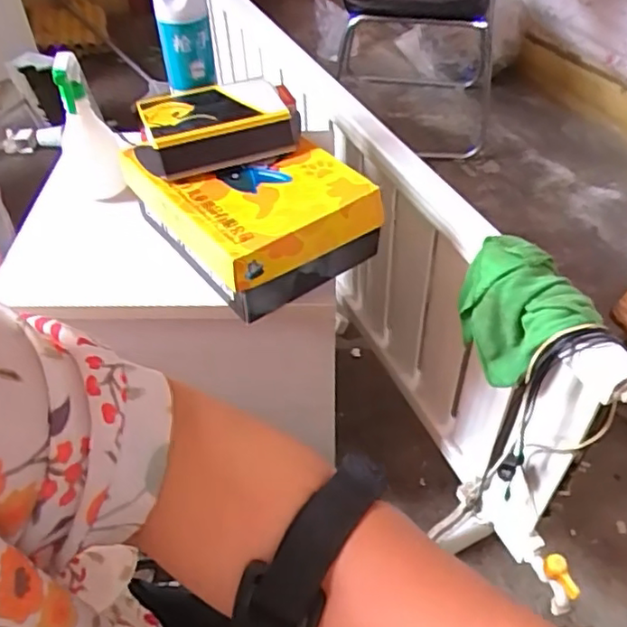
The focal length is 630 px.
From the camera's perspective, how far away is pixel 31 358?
0.848 ft

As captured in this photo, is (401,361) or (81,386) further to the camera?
(401,361)

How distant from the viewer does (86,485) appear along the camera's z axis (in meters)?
0.263

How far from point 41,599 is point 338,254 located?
53.8cm

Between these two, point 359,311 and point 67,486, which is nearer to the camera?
point 67,486

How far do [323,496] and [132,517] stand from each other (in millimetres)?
86

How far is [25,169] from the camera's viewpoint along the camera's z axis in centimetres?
185.8

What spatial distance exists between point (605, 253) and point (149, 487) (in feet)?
5.237

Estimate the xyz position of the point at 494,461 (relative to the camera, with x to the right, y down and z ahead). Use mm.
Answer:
(234, 190, 807)

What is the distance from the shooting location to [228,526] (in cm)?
26.3

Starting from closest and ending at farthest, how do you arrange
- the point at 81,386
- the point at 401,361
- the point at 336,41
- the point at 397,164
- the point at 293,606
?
the point at 293,606
the point at 81,386
the point at 397,164
the point at 401,361
the point at 336,41

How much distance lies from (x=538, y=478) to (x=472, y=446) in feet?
0.528

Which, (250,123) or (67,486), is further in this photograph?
(250,123)

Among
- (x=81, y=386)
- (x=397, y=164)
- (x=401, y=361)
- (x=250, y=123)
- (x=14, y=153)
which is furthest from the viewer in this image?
(x=14, y=153)

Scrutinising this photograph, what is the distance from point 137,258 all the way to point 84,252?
0.096 meters

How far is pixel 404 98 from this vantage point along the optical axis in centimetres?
215.4

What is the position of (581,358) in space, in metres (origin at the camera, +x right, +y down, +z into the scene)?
(0.283, 0.047, 0.661)

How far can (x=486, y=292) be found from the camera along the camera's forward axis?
2.371ft

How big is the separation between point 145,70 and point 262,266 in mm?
1675

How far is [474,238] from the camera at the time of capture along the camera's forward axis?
78.8 centimetres

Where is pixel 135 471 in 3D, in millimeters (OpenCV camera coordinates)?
(-78, 69, 274)

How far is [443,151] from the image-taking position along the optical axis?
1882 millimetres

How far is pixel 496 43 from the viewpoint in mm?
2139
